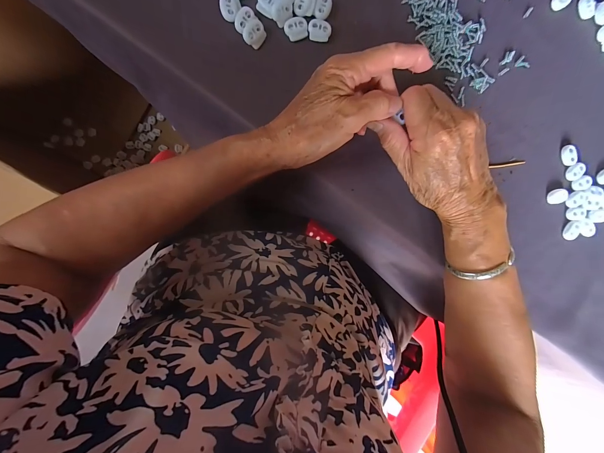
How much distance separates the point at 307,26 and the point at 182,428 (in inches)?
12.67

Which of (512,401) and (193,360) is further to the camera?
(512,401)

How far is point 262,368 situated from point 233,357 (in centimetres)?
2.1

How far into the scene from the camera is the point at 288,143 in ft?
0.67

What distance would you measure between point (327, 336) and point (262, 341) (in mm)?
70

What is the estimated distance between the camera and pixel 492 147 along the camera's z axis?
0.30 meters

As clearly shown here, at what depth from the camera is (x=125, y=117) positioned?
2.316 ft

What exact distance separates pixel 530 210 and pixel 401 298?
18.2 cm

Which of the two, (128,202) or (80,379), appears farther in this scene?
(128,202)

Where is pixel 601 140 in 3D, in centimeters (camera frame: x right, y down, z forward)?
(33.9, -9.7, 30.8)

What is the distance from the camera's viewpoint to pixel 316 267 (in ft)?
0.99

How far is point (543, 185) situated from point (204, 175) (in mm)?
360

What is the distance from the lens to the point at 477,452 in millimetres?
244

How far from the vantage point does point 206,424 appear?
13.8 cm

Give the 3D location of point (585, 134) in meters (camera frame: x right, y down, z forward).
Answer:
(0.319, -0.104, 0.306)

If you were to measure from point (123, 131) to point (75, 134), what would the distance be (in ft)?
0.40

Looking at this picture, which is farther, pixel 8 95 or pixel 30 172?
pixel 30 172

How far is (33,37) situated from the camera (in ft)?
1.83

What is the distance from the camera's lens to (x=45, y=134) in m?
0.68

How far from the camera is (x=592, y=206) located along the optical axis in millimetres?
308

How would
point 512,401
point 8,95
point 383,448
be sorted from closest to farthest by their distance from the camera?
point 383,448 → point 512,401 → point 8,95

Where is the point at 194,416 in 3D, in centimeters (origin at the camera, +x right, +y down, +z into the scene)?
(-5.6, 9.9, 14.1)

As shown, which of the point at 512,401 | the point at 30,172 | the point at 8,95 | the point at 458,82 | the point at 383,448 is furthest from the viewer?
the point at 30,172
